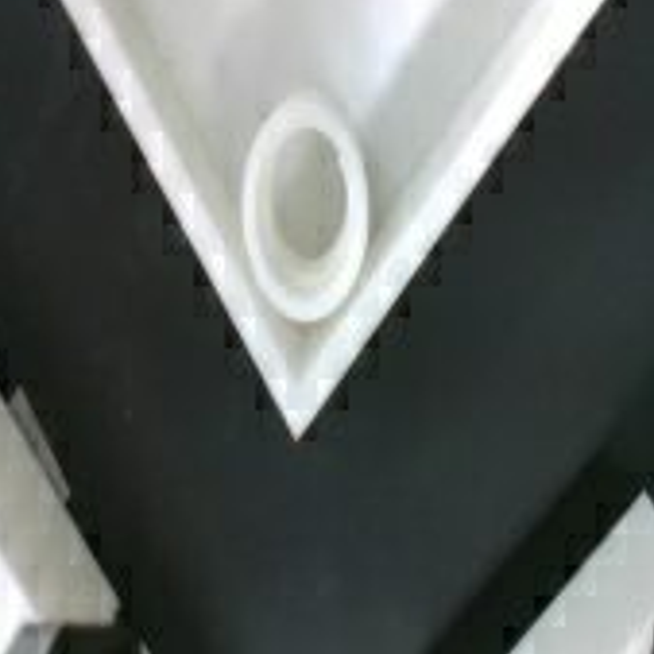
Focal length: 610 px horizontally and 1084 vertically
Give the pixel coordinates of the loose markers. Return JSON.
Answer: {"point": null}
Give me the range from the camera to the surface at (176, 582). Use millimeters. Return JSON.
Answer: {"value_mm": 209}
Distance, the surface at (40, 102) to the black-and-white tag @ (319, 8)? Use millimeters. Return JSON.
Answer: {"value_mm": null}
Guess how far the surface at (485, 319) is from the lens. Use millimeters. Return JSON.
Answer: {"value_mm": 195}
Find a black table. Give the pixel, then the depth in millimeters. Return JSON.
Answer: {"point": [342, 574], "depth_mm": 209}
